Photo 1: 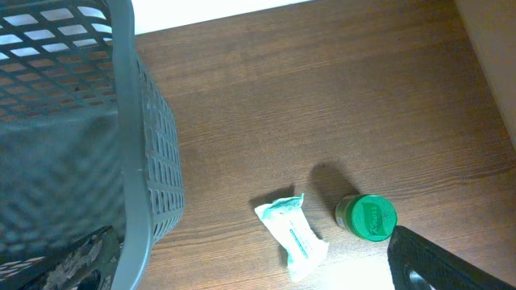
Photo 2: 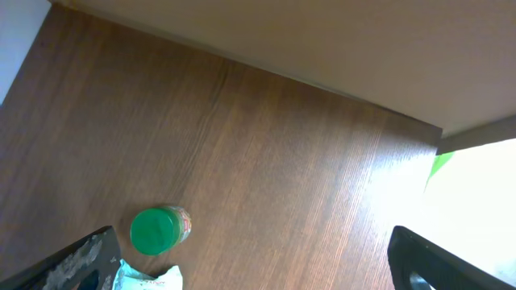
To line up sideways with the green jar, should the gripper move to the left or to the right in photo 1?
Right

